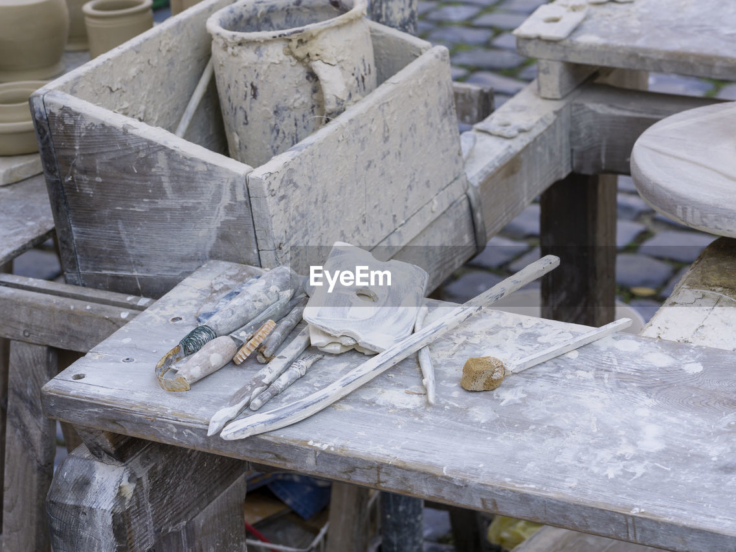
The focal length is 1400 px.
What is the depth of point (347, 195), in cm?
145.9
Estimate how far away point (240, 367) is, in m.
1.249
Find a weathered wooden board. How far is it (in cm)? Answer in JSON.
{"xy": [366, 171], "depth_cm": 148.0}
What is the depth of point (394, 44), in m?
1.634
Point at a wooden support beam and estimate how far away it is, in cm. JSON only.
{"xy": [147, 501], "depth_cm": 128.6}
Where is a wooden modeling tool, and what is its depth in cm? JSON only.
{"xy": [383, 357], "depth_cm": 122.8}
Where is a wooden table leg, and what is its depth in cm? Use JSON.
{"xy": [579, 248], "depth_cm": 221.4}
